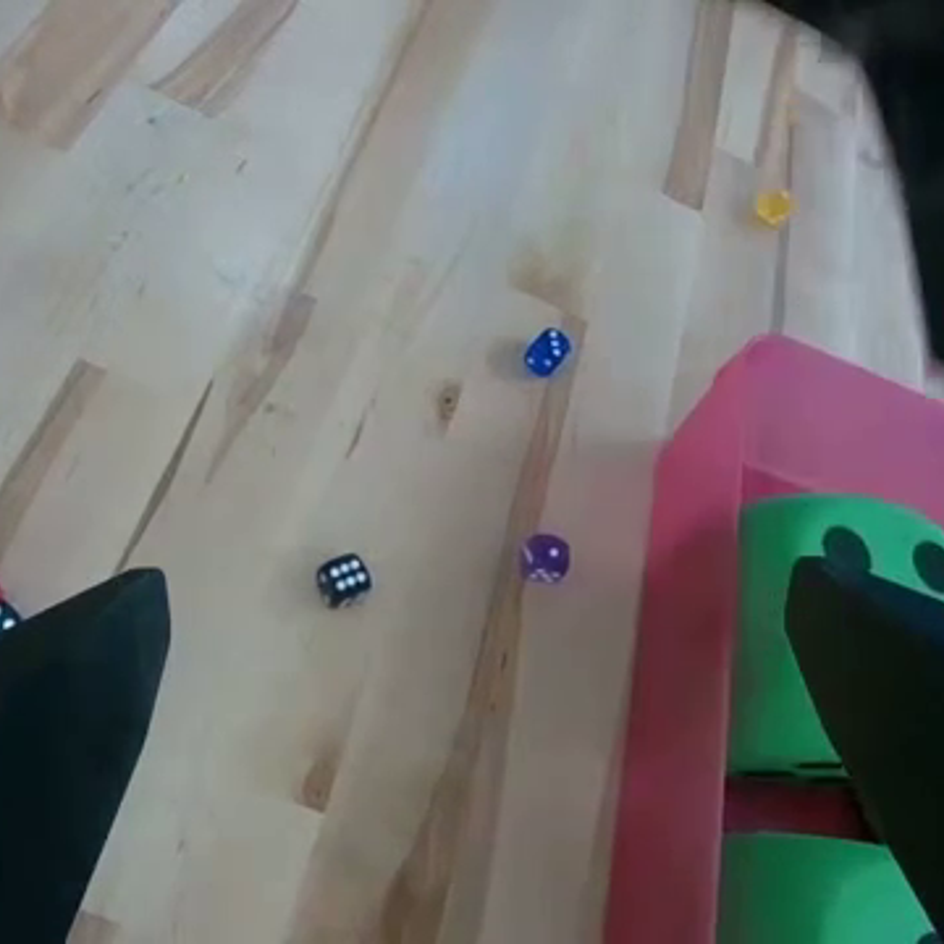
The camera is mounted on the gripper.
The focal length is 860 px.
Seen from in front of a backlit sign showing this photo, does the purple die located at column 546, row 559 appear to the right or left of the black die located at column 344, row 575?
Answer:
right
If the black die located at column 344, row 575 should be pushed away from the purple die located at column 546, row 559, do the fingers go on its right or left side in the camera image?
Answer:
right
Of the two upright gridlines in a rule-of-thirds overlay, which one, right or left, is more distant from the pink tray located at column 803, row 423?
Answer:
left
